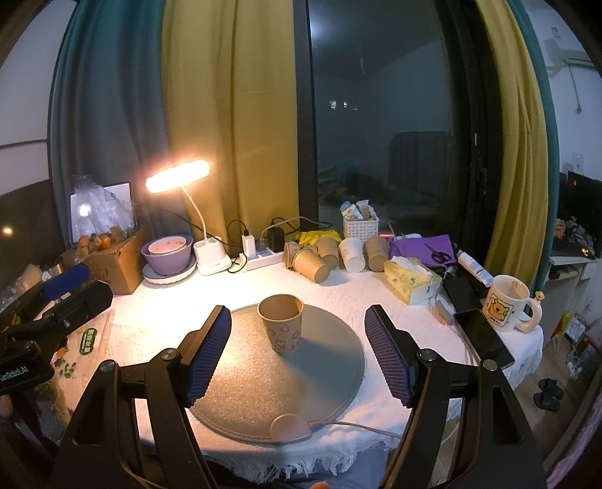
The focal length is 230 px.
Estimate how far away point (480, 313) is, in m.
0.36
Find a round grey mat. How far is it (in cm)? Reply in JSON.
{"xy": [233, 391], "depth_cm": 29.1}
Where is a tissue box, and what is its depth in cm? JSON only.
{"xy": [412, 280], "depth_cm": 45.0}
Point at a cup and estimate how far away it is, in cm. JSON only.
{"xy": [281, 326], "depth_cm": 33.1}
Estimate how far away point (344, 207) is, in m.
0.69
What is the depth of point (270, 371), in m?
0.33
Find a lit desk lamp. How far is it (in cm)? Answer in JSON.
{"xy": [176, 175], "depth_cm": 46.3}
